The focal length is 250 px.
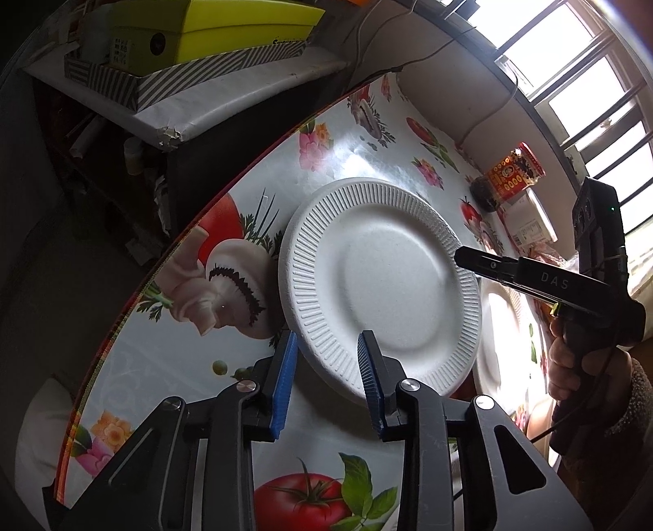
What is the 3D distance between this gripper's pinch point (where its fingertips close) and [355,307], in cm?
3.7

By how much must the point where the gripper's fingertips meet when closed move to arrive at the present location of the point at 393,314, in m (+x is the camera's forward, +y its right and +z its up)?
(0.038, 0.048, 0.007)

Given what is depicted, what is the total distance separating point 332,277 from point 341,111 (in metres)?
0.17

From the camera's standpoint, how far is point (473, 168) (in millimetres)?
441

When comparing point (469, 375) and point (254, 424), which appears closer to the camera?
point (254, 424)

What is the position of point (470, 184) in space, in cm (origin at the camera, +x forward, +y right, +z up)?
(37.5, 26.1, 16.1)

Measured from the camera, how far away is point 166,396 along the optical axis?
0.09 meters

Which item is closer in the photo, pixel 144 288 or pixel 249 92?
pixel 144 288

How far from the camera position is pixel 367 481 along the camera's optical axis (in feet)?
0.38

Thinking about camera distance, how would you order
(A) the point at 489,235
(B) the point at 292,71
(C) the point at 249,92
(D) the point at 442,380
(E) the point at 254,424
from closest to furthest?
(E) the point at 254,424
(D) the point at 442,380
(C) the point at 249,92
(B) the point at 292,71
(A) the point at 489,235

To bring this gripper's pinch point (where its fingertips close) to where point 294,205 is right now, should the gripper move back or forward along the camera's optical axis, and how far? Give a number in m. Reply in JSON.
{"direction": "forward", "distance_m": 0.037}

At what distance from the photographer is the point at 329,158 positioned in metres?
0.20

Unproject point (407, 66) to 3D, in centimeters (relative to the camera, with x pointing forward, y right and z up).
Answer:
(37.6, 17.7, 44.2)

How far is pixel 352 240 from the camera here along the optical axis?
0.18 meters

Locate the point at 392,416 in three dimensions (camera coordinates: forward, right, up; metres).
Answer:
(0.069, 0.022, -0.045)

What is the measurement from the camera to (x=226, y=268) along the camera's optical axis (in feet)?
0.42

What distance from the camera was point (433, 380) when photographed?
0.15 meters

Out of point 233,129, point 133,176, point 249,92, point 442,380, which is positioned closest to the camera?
point 442,380

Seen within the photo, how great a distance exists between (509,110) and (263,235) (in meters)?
0.61

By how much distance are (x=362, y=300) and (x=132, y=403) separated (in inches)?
5.88

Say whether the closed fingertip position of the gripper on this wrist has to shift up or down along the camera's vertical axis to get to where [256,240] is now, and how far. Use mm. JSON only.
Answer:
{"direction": "up", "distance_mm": 55}

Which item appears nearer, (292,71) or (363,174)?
(363,174)

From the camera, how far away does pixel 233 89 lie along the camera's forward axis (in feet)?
0.67

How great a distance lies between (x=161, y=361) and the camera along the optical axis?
9.7 cm

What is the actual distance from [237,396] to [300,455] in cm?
7.2

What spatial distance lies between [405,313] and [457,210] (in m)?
0.20

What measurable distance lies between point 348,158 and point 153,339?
213 millimetres
